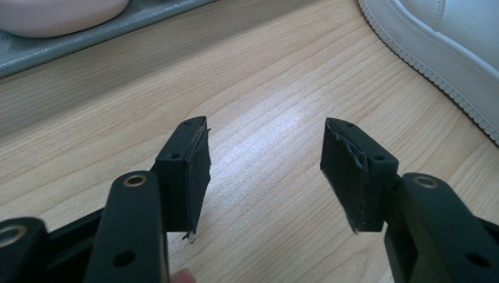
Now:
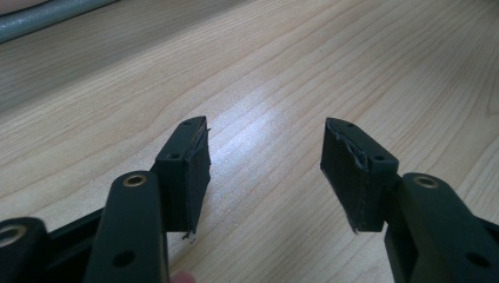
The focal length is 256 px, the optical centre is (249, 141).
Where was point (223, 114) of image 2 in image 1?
[239, 118]
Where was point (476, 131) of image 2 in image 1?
[460, 140]
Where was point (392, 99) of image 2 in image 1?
[386, 110]
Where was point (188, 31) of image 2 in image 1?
[212, 48]
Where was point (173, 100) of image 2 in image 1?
[198, 105]
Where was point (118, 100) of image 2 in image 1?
[153, 104]
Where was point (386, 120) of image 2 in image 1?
[380, 128]
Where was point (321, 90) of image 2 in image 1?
[324, 100]
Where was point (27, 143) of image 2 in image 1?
[82, 135]
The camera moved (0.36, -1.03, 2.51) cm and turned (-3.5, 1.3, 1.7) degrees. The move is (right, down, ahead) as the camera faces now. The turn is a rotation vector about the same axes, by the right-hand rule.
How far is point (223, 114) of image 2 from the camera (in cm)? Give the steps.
Same point in image 1: (239, 118)
Lens distortion: small
Without the rotation = (239, 118) rotated by (3.5, -1.3, -1.7) degrees = (232, 102)
Shift in y = 102 − 114 = -12 px
Pixels from centre = 102 − 141 = -39 px
Depth = (focal length × move down − pixels from centre × move ahead) ÷ shift = (256 × (-1.03) − (-39) × 2.51) ÷ (-12) = (-263.68 − (-97.89)) ÷ (-12) = -165.79 ÷ (-12) = 13.8 cm
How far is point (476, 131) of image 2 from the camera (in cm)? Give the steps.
Same point in image 1: (460, 140)
Lens distortion: small
Without the rotation = (460, 140) rotated by (3.5, -1.3, -1.7) degrees = (451, 118)
Shift in x = 451 − 476 = -25 px
Pixels from centre = 451 − 249 = 202 px
Depth = (focal length × move right − pixels from centre × move ahead) ÷ shift = (256 × 0.36 − 202 × 2.51) ÷ (-25) = (92.16 − 507.02) ÷ (-25) = -414.86 ÷ (-25) = 16.6 cm
